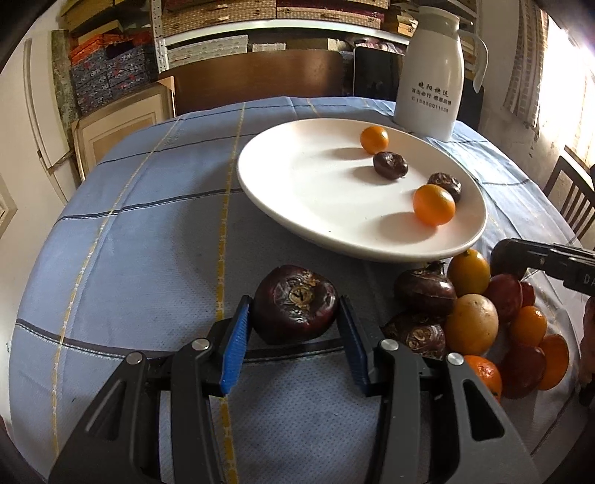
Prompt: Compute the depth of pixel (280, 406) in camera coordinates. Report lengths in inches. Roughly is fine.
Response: 4 inches

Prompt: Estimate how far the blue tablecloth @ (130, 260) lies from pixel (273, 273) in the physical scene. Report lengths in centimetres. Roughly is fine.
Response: 14 centimetres

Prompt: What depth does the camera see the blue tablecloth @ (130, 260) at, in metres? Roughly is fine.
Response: 0.17 metres

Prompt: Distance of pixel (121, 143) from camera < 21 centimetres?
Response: nope

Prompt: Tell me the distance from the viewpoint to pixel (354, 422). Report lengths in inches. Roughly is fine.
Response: 4 inches

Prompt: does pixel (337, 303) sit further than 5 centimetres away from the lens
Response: yep

